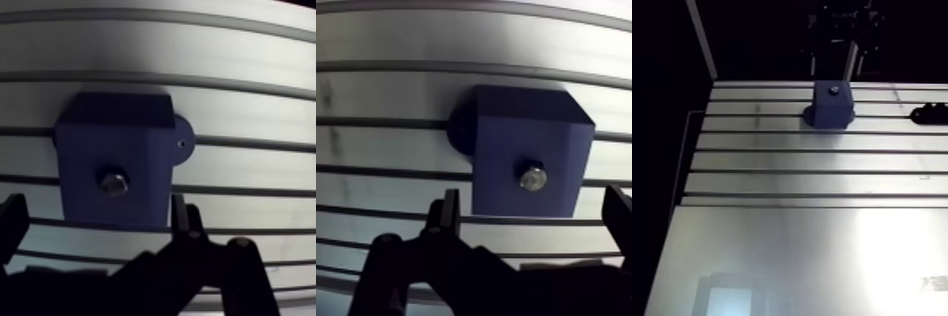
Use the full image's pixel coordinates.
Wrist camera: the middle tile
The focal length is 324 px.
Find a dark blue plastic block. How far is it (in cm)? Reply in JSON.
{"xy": [513, 126], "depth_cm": 19.3}
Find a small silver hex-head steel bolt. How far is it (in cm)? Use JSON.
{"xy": [532, 178], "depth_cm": 20.3}
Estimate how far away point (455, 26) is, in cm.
22.7
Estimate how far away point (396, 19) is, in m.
0.22
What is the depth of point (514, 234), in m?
0.33
